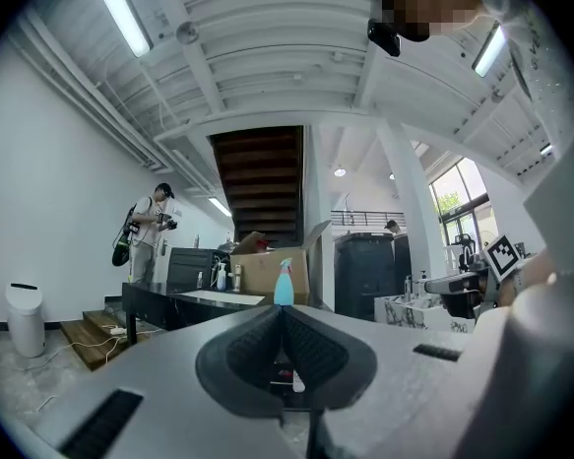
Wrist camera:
- Depth estimate for the point seen at (283, 284), please. Use meters.
- about 0.6 metres
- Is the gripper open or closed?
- The gripper is open.
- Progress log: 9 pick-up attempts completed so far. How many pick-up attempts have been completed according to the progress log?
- According to the log, 9 pick-up attempts have been completed.
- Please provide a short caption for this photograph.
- Wrist-camera view of a white-walled industrial interior
- Please give distance of the point seen at (283, 284) from the surface at (191, 188). Use meters.
- about 3.2 metres
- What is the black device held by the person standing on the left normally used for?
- It is a camera, which is normally used for taking photographs or recording video.
